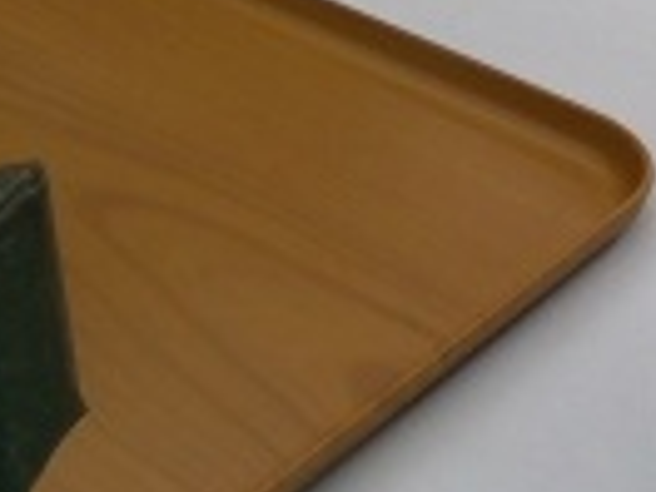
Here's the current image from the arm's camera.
Q: Let me know the depth of the spot at pixel x=613, y=290. (in millimeters) Roughly is fine. Format: JSON
A: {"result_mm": 273}
Q: Do you think the spot at pixel x=464, y=380 or the spot at pixel x=7, y=285 is closer to the camera? Format: JSON
A: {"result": "spot at pixel x=7, y=285"}
Q: For this image, determine the depth of the spot at pixel x=638, y=62. (in millimeters) Roughly is fine. Format: JSON
A: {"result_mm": 376}
Q: Can you tell how far the spot at pixel x=390, y=295 is from the camera? (in millimeters) Roughly is fine. Format: JSON
A: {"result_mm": 269}
Q: Estimate how far from the lens the spot at pixel x=325, y=335 is. (in millimeters) Roughly is fine. Format: JSON
A: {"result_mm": 257}
Q: Compute the depth of the spot at pixel x=504, y=310 in camera coordinates. (in millimeters) Roughly is fine. Format: JSON
A: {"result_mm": 249}
Q: Distance of the spot at pixel x=613, y=290 relative to the spot at pixel x=7, y=285? (in millimeters) Roughly is fine. Format: JSON
A: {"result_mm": 211}
